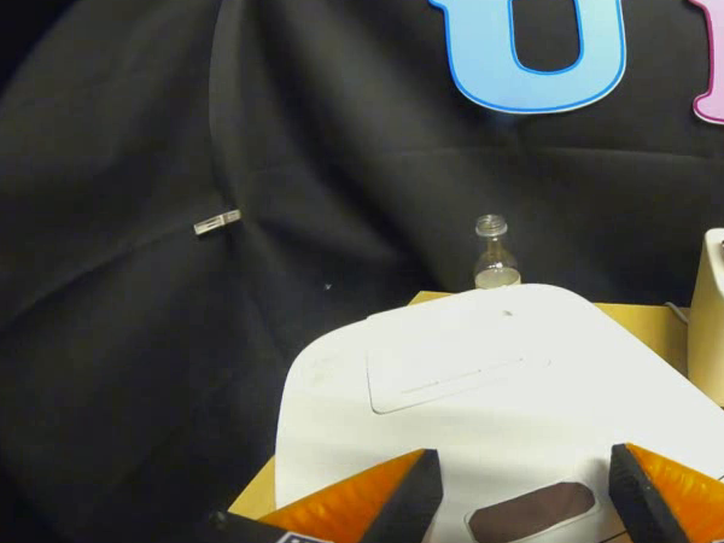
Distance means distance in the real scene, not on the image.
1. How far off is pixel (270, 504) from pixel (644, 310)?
24.1 in
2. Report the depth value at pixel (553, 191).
20.9 in
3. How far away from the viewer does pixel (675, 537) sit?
2.0 in
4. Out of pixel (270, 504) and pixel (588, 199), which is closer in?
pixel (270, 504)
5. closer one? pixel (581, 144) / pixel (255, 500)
pixel (255, 500)
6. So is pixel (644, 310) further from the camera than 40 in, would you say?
nope
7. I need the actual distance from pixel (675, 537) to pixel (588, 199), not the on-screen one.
22.3 in
